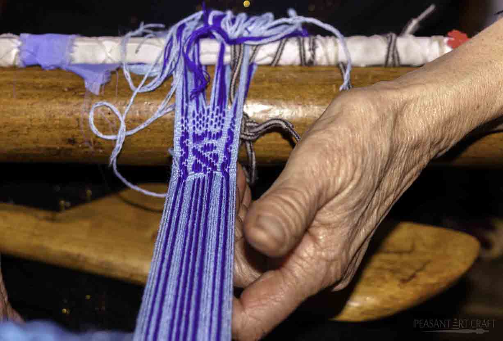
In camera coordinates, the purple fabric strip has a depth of 35.8 centimetres.
